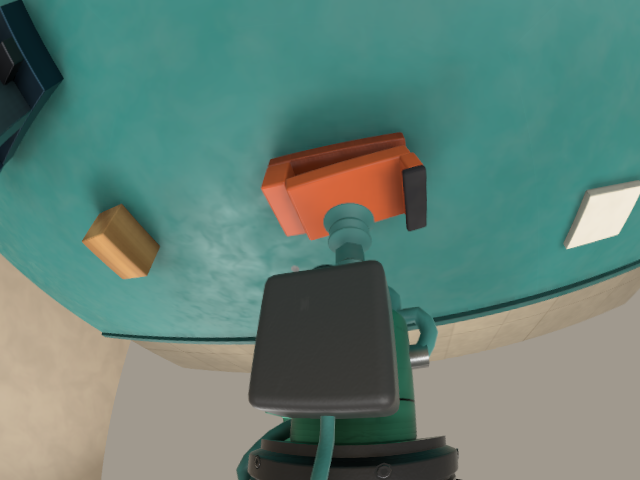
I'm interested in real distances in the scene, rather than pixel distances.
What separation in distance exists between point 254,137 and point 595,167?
1.163ft

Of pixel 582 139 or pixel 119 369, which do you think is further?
pixel 119 369

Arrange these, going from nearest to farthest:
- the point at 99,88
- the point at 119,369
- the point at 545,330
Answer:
1. the point at 99,88
2. the point at 119,369
3. the point at 545,330

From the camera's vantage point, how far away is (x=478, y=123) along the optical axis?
18.4 cm

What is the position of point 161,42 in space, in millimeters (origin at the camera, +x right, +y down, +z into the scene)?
(-114, -142, 141)

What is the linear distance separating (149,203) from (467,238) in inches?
14.09

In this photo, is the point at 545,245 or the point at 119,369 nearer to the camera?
the point at 545,245

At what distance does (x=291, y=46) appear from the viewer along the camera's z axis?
0.152 metres

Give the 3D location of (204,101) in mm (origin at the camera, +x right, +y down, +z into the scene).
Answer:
(-88, -106, 181)

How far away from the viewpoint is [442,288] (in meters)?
0.369

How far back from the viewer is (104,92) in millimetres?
163

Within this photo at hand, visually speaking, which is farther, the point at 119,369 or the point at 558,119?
the point at 119,369

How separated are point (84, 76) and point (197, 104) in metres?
0.119

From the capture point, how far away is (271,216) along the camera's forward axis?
274mm

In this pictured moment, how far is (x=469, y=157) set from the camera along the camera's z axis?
209 mm

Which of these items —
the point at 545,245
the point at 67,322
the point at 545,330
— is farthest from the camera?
the point at 545,330

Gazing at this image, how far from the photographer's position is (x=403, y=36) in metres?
0.142

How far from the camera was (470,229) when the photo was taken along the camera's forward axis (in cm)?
27.6

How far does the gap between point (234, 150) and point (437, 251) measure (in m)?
0.244

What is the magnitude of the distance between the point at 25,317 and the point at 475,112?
337.7 cm

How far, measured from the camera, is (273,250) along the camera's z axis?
31.5 centimetres

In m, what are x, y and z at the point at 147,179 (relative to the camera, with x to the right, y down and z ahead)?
(-0.174, -0.061, 0.238)

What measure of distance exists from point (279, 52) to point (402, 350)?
0.184 meters
